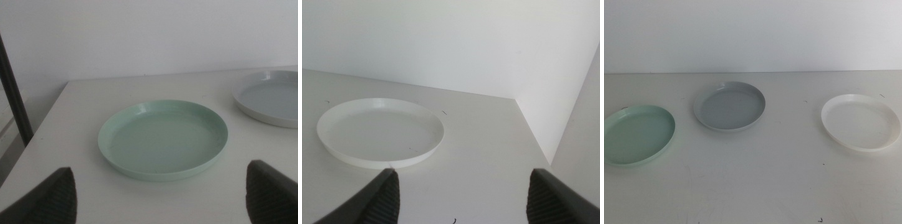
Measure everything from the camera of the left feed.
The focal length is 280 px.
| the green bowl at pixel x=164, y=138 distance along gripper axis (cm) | 29 |
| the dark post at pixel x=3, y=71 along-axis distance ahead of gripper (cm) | 32 |
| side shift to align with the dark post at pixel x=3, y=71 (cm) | left 23 |
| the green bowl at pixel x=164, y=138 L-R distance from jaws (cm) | right 1 |
